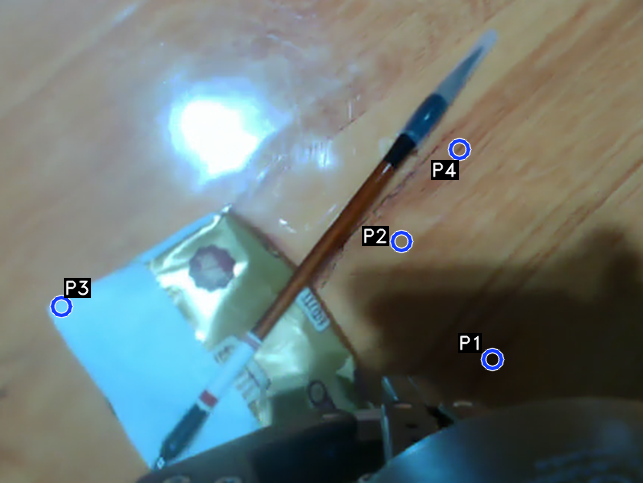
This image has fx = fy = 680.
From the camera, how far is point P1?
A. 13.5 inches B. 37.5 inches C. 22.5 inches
A. 13.5 inches
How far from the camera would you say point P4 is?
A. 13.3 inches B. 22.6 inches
A. 13.3 inches
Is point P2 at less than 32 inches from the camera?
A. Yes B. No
A. Yes
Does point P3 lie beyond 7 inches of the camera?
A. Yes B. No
A. Yes
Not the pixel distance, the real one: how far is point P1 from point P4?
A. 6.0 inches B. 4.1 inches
B. 4.1 inches
